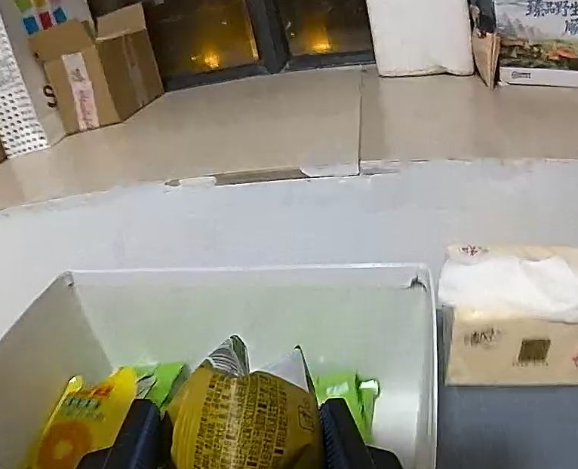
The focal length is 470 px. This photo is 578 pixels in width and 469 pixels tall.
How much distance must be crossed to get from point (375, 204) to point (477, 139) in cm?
13.4

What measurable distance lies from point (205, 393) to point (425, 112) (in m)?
0.506

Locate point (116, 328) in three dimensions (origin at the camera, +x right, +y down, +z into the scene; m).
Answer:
(-0.146, 0.078, 0.370)

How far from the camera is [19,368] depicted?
291 millimetres

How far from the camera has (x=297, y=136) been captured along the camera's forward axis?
0.521 m

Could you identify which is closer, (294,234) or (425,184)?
(425,184)

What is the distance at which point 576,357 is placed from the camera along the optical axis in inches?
11.55

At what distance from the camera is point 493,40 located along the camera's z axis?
571 mm

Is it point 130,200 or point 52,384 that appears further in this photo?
point 130,200

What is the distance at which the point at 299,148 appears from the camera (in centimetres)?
47.8

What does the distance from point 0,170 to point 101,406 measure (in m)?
0.620

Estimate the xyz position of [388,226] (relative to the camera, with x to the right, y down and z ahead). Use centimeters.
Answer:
(9.5, -0.9, 44.0)

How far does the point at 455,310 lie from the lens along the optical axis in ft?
1.001

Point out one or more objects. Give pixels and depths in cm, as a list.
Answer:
- crinkly yellow snack bag (243,449): 9.2 cm

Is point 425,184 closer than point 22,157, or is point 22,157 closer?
point 425,184

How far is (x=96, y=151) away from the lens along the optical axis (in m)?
0.631

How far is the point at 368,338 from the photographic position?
12.44 inches

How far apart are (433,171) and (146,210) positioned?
29.3 centimetres
